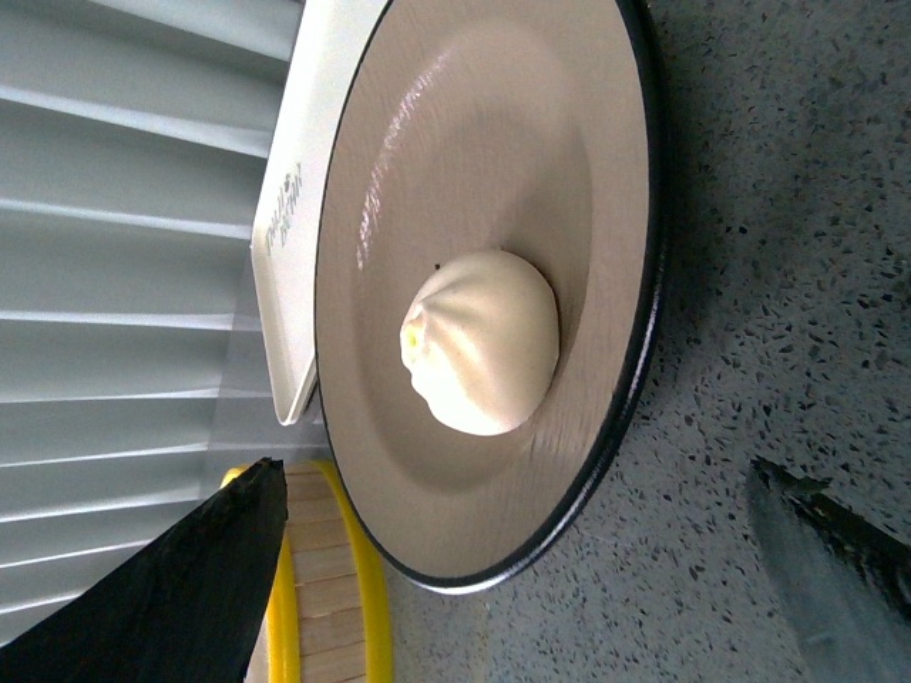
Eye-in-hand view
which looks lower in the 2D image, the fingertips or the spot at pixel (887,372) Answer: the fingertips
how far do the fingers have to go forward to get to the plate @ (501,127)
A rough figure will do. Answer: 0.14 meters
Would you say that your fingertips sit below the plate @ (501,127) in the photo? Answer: yes
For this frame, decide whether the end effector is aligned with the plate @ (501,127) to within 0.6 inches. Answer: no
